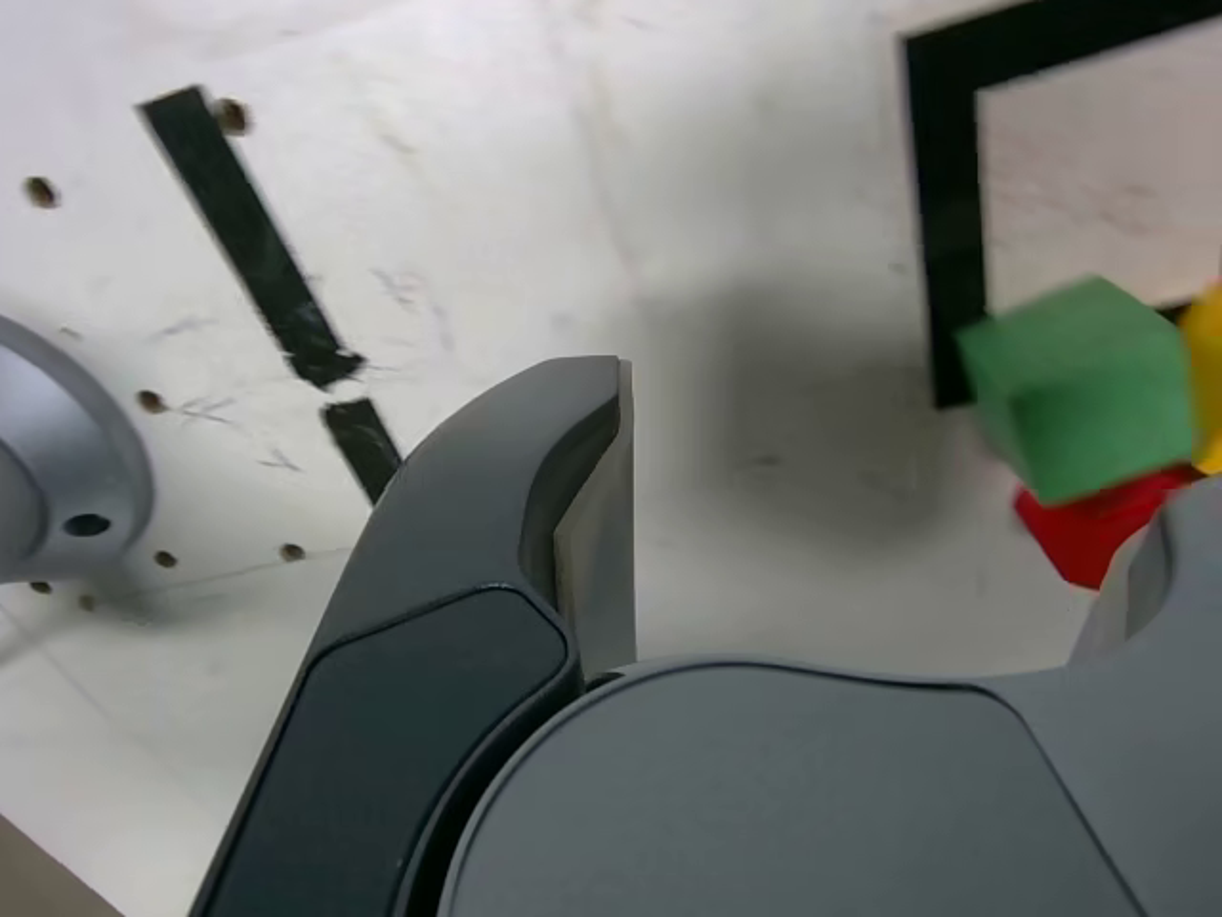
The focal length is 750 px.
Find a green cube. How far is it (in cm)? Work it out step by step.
Location: (1079, 373)
Opposite edges: (1050, 294), (1117, 483)
Size in pixels = √((1117 - 1050)² + (483 - 294)²) = 201 px
Physical size ≈ 5.3 cm
Distance = focal length · physical size / size in pixels = 750 · 5.3 / 201 = 19.8 cm
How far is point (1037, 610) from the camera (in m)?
0.266
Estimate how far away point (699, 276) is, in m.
0.209
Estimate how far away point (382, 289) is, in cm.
21.8
